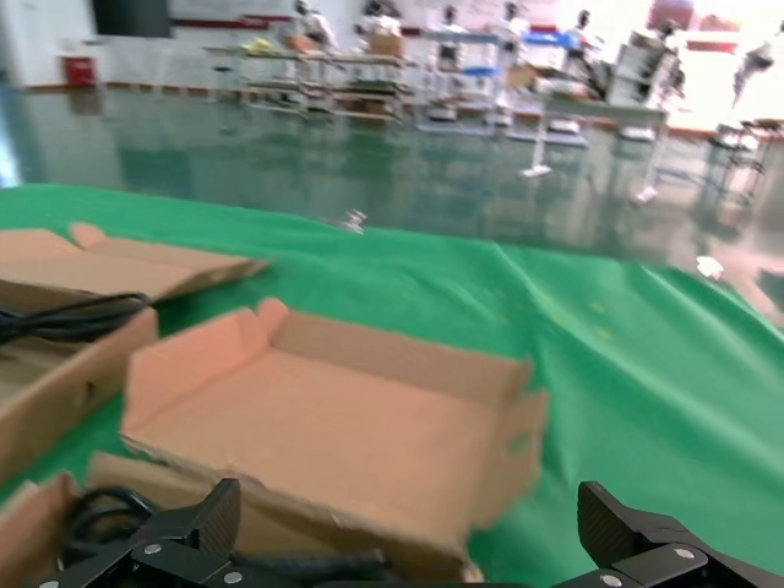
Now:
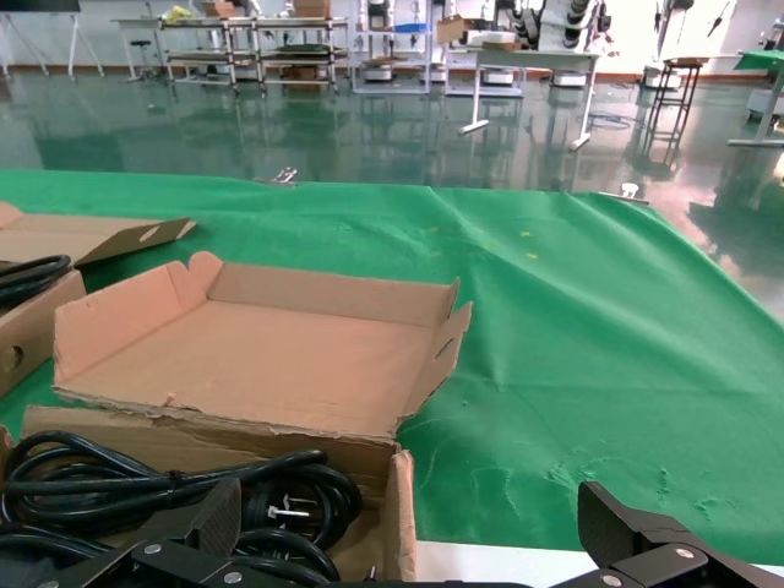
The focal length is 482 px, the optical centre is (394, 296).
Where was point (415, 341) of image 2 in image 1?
[481, 421]
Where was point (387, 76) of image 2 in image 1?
[451, 115]
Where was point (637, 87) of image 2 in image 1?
[708, 144]
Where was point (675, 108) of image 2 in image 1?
[750, 169]
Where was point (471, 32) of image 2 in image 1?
[540, 80]
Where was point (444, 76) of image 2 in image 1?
[507, 119]
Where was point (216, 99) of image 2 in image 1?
[284, 125]
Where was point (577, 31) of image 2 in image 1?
[648, 85]
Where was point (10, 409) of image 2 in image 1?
[75, 447]
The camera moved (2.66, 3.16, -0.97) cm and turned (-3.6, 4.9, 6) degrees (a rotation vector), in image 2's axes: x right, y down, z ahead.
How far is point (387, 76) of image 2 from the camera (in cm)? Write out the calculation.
Match in image 1: (451, 115)
Lens distortion: small
Without the rotation = (451, 115) rotated by (3.6, -4.9, -6) degrees = (389, 78)
Shift in x = 389 - 387 = 2 px, too small to triangulate
Estimated depth: about 457.6 cm
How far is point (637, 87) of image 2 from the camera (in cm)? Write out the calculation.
Match in image 1: (708, 144)
Lens distortion: small
Without the rotation = (708, 144) rotated by (3.6, -4.9, -6) degrees = (640, 89)
Shift in x = 640 - 637 = 3 px, too small to triangulate
Estimated depth: about 454.8 cm
